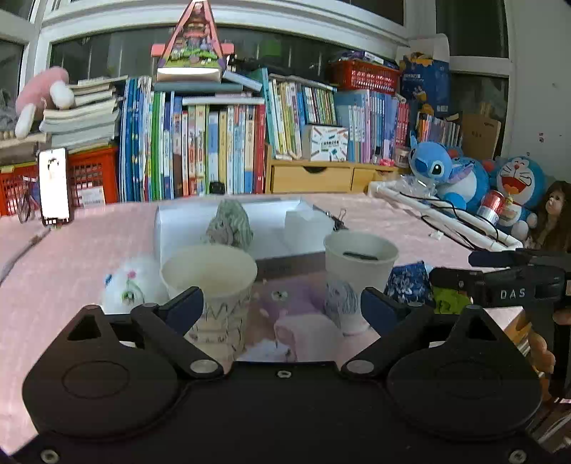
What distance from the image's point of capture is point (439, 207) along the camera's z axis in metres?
0.570

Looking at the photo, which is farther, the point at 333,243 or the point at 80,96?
the point at 80,96

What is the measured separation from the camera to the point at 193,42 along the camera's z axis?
54.3 cm

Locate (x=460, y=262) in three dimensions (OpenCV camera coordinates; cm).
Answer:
(32.6, 6.9, 41.1)

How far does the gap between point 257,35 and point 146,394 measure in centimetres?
92.6

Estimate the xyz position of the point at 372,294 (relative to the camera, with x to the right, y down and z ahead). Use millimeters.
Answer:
(42, 33, 118)

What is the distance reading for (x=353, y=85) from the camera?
0.705 meters

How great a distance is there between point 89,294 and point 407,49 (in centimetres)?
112.8

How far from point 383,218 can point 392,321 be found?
20.10 inches

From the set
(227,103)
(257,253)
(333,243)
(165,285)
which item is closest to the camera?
(165,285)

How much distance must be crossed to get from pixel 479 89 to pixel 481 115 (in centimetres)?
11.5

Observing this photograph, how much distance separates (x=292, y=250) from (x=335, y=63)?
0.663 m

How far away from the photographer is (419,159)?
0.682 m

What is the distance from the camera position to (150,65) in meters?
0.663

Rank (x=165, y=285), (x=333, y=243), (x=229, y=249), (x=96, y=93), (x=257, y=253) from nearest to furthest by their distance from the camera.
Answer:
(x=165, y=285) < (x=229, y=249) < (x=333, y=243) < (x=257, y=253) < (x=96, y=93)

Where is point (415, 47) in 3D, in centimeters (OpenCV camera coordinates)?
(48.2, -64.8, 72.7)

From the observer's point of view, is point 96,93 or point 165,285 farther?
point 96,93

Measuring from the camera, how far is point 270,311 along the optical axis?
0.803ft

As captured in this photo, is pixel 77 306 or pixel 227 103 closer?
pixel 77 306

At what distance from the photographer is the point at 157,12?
52.7 cm

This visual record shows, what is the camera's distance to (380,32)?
0.736 metres

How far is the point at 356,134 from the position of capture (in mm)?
720

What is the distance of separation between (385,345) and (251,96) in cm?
65.1
